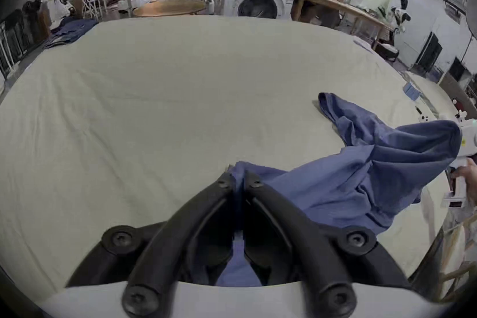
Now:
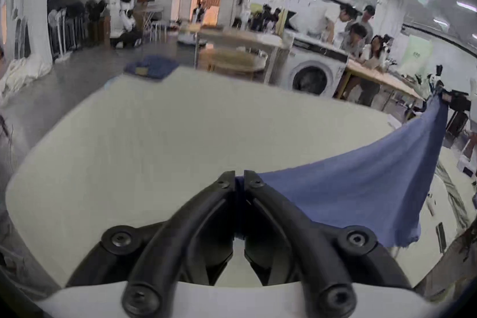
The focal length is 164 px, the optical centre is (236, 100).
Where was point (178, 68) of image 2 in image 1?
[98, 24]
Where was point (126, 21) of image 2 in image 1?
[63, 7]
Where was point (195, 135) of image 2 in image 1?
[93, 78]
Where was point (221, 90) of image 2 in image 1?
[138, 29]
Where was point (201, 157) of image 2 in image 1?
[93, 100]
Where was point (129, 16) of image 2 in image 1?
[65, 1]
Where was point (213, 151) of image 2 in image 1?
[108, 89]
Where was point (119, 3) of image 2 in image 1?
out of view
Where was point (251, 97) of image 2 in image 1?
[173, 27]
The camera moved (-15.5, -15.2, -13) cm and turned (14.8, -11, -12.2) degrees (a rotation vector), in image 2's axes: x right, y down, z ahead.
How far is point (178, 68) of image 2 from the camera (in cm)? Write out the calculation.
Same point in image 1: (98, 24)
Lens distortion: too large to triangulate
Depth by eye ~ 96.2 cm
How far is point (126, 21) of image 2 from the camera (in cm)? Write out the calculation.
Same point in image 1: (63, 7)
Lens distortion: too large to triangulate
Depth by eye ~ 260.0 cm
